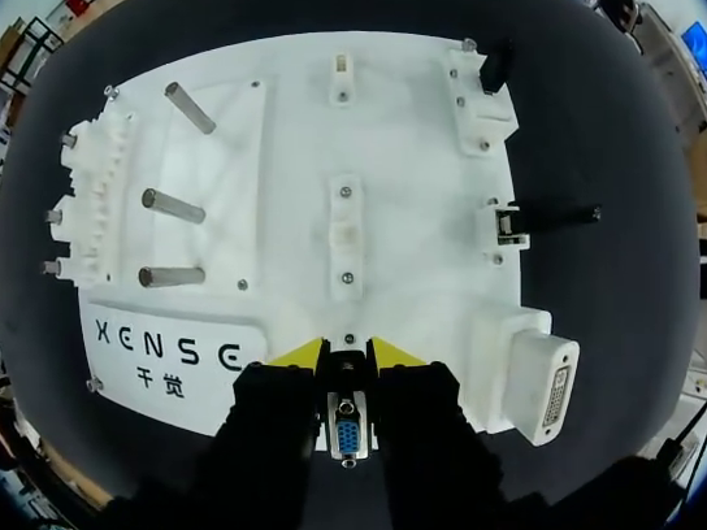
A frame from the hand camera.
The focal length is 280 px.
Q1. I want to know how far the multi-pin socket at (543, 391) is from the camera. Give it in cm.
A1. 7

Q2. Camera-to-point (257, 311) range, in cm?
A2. 13

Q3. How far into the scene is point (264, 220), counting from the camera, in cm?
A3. 13

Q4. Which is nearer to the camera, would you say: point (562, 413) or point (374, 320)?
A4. point (562, 413)

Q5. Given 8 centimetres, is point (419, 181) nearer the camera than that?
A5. No

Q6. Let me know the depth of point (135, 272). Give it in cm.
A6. 13

